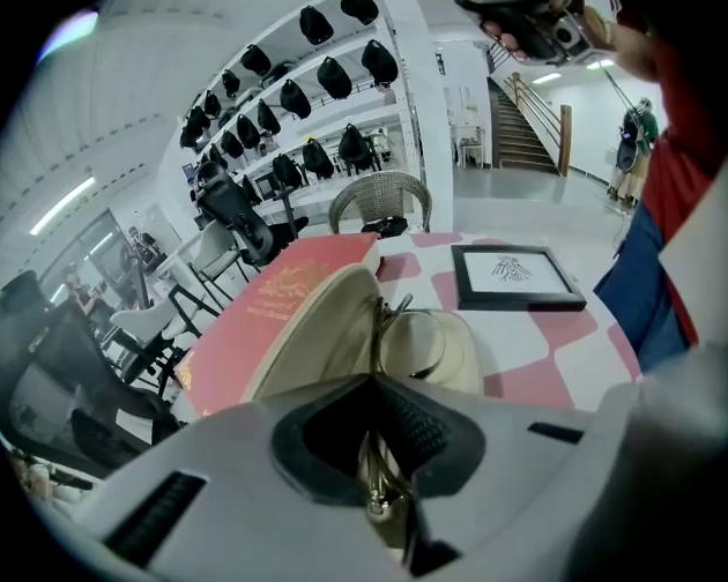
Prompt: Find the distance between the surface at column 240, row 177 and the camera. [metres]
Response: 1.16 metres

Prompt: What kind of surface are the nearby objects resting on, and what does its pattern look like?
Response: They are on a table with a red or pink and white checked pattern.

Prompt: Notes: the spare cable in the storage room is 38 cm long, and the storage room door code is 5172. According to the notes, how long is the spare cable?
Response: 38 cm

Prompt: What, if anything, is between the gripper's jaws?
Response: The gripper's jaws are around part of a pair of thin metal-framed glasses.

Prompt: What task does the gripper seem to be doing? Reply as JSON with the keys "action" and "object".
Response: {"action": "picking up or placing in an open case", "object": "glasses"}

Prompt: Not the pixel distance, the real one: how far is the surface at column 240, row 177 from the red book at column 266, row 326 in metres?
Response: 1.72 metres

